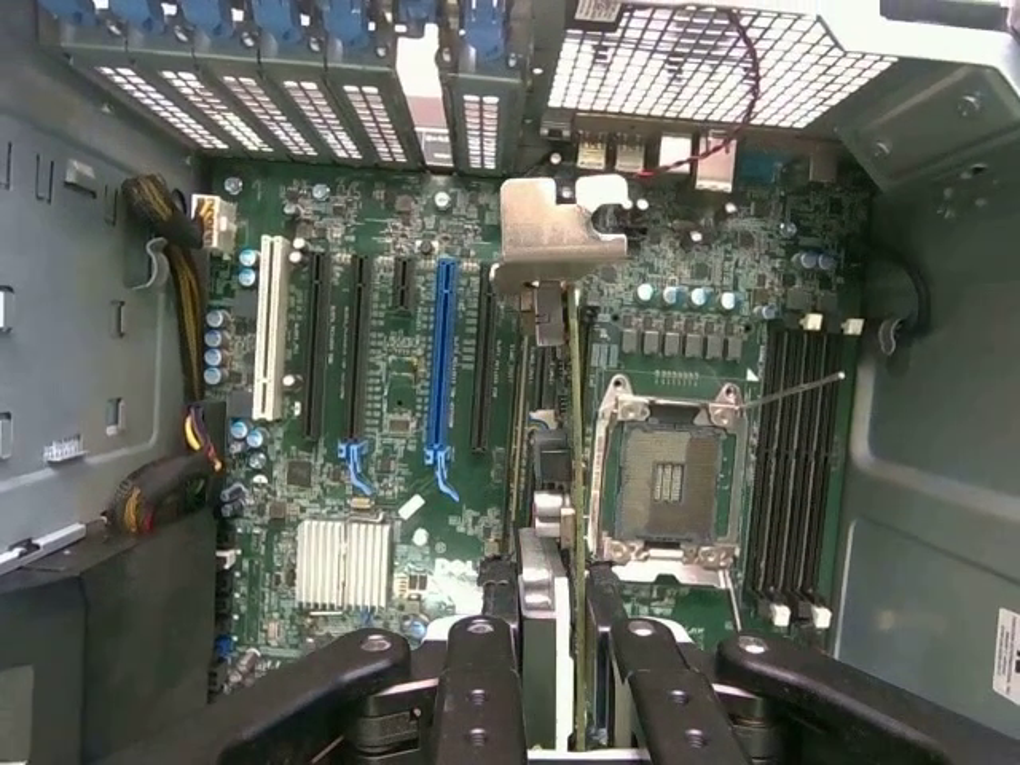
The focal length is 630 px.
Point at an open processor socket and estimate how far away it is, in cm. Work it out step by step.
Position in the image: (660, 477)
Edges: (659, 577), (672, 399)
Size in pixels = √((672 - 659)² + (577 - 399)²) = 178 px
Real size ≈ 8.7 cm
Depth = focal length · real size / size in pixels = 630 · 8.7 / 178 = 30.8 cm
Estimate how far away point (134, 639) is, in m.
0.225
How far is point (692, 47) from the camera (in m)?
0.207
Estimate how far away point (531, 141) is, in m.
0.289
